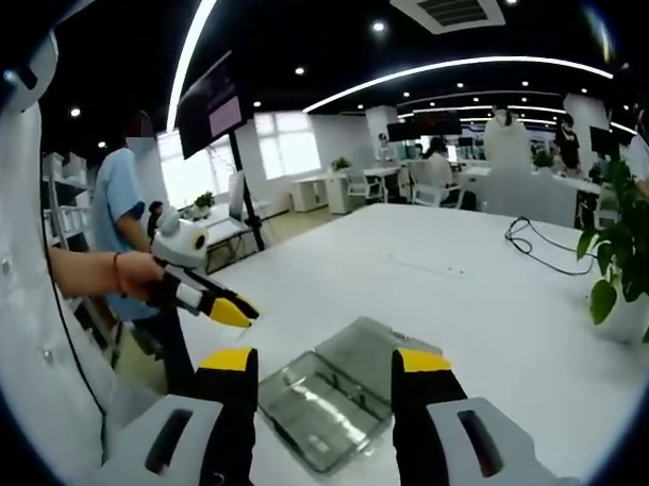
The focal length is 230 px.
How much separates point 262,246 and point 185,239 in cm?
84.8

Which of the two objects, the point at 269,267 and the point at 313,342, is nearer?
the point at 313,342

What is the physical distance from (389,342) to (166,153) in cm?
513.4

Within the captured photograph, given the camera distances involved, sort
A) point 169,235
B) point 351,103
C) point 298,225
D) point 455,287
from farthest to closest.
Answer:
point 351,103
point 298,225
point 455,287
point 169,235

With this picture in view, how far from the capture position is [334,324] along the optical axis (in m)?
0.419

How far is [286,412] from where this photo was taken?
0.248 meters

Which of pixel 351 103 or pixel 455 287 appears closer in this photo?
pixel 455 287

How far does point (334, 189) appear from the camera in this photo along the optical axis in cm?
399.3

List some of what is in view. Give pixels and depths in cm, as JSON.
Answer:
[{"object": "box", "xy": [340, 400], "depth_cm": 25.7}]

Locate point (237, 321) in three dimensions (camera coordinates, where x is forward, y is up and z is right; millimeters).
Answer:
(232, -89, -99)

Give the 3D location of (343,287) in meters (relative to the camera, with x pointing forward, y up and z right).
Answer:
(0.544, -0.109, 0.046)

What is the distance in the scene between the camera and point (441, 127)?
2.151 metres

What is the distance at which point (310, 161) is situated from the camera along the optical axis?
17.894 feet

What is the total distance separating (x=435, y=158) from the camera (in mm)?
1866

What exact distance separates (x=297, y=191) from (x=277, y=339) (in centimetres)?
473.5

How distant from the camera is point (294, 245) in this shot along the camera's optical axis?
90.7cm

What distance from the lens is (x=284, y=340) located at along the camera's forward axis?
1.311 feet

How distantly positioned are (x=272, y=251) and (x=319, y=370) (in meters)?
0.639
